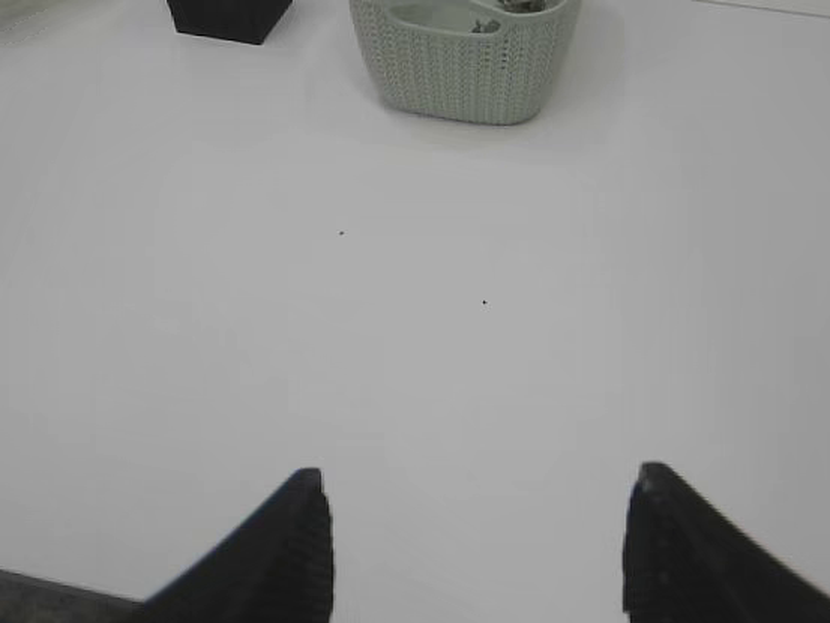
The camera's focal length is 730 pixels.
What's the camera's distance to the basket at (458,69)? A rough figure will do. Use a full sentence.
The depth of the basket is 0.48 meters.
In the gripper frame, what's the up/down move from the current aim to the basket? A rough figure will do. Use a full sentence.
The TCP, moving up or down in the tool frame to center on the basket, needs to go 0.03 meters up.
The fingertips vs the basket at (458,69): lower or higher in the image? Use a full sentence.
In the image, the fingertips appear lower than the basket at (458,69).
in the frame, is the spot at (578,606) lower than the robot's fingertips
Yes.
